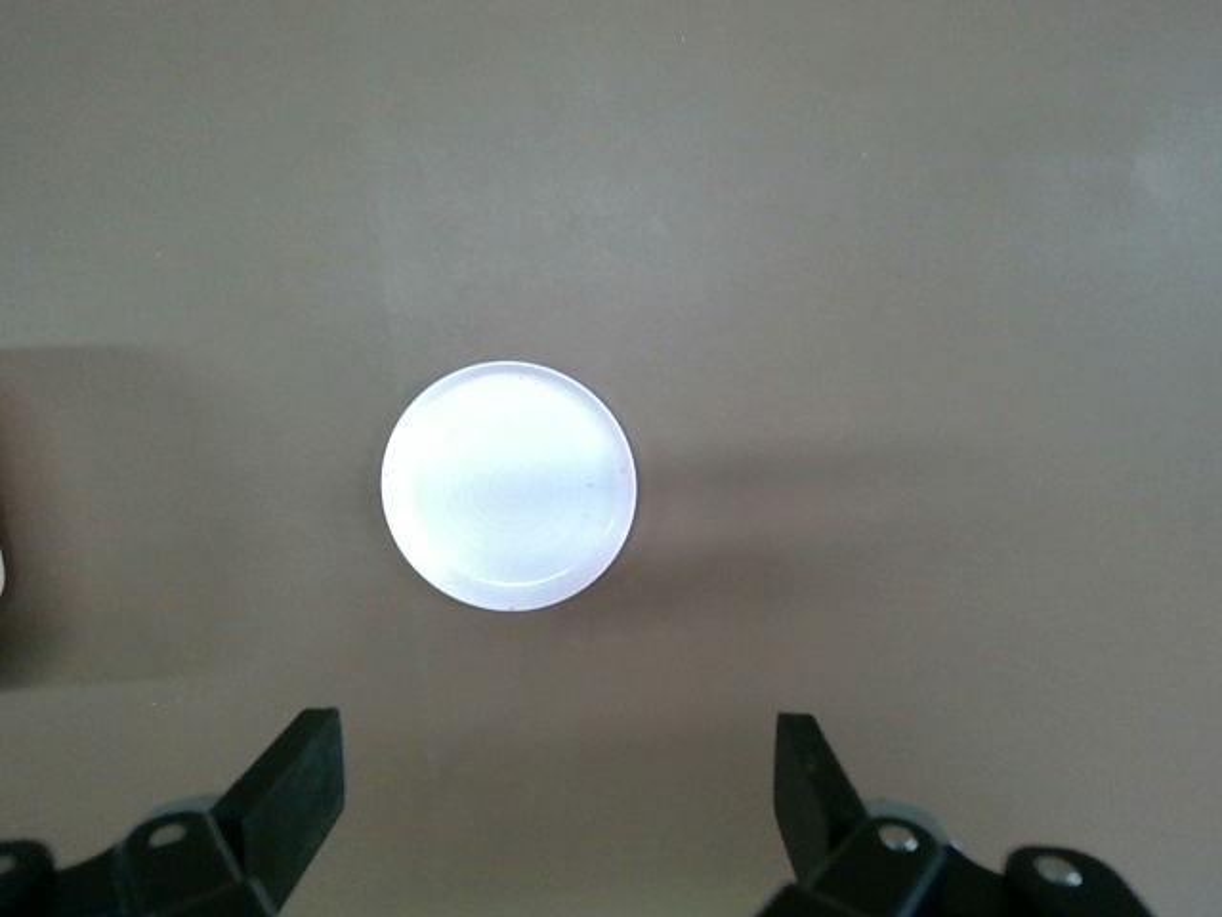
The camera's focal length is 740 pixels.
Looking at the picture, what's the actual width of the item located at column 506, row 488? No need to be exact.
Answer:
19 cm
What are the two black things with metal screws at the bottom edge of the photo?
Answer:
Gripper fingers
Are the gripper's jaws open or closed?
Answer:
The gripper's jaws are open, with a wide gap between them.
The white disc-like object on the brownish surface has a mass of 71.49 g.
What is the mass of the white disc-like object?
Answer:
The white disc-like object has a mass of 71.49 g.
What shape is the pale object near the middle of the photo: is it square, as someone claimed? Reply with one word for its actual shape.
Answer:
Round
